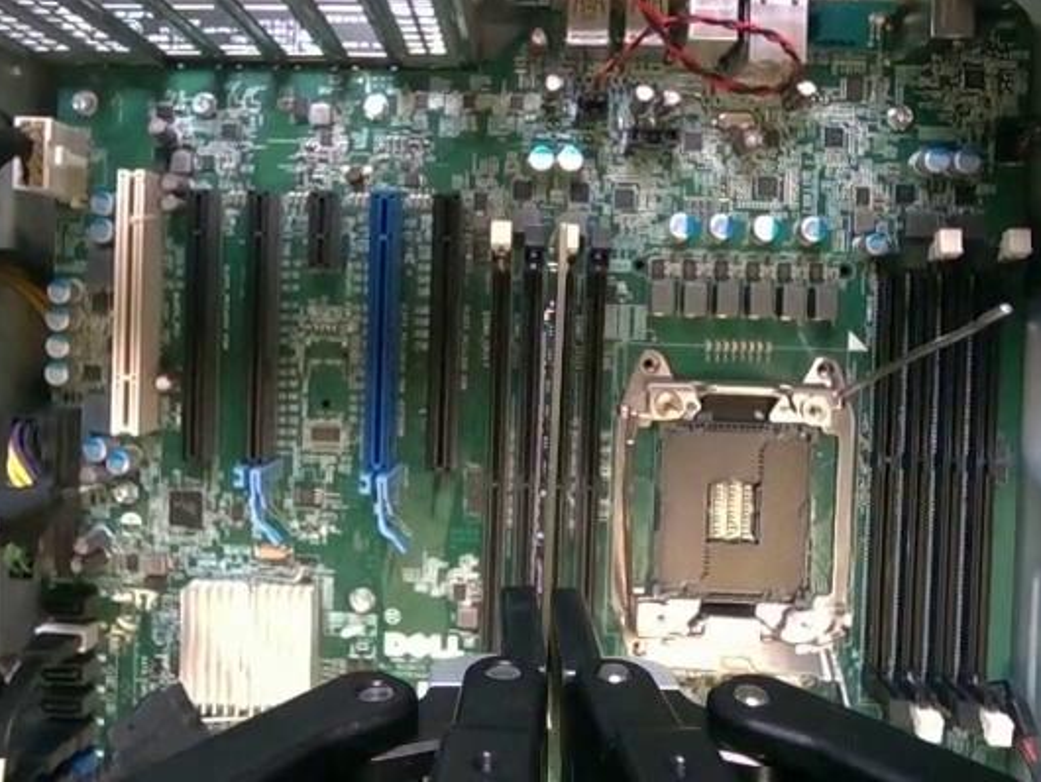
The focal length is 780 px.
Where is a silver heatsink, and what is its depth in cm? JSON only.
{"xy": [250, 645], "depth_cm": 25.3}
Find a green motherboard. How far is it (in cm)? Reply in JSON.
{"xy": [323, 372], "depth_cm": 26.1}
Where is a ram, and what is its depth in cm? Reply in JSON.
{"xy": [556, 429], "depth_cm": 25.2}
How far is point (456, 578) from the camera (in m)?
0.259
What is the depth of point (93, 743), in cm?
26.5
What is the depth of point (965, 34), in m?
0.224
